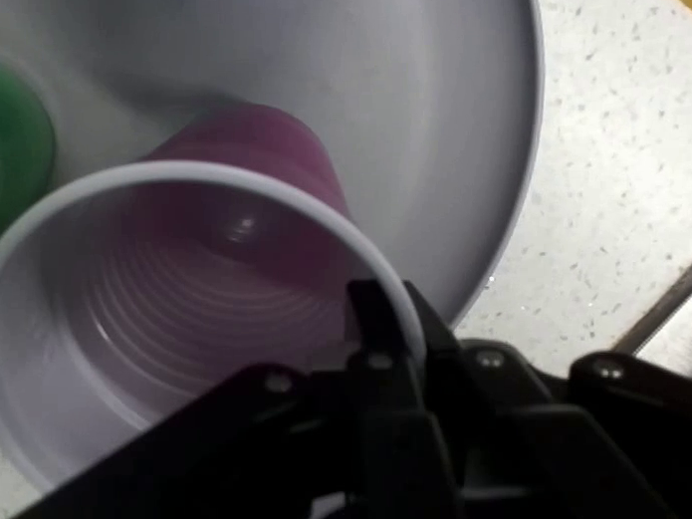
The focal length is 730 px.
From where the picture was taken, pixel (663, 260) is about 291 millimetres away.
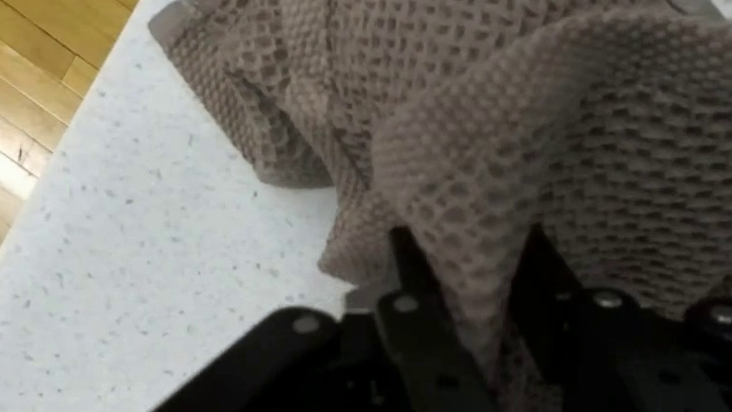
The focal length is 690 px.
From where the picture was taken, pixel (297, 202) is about 229 millimetres away.
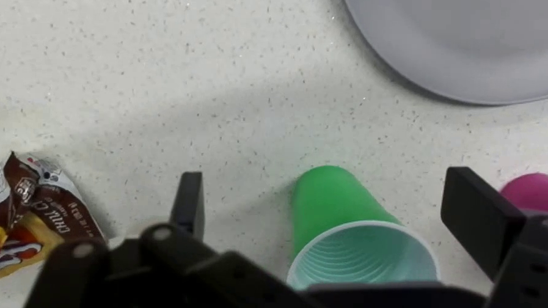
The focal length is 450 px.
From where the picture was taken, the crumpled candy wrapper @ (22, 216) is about 315 millimetres away.
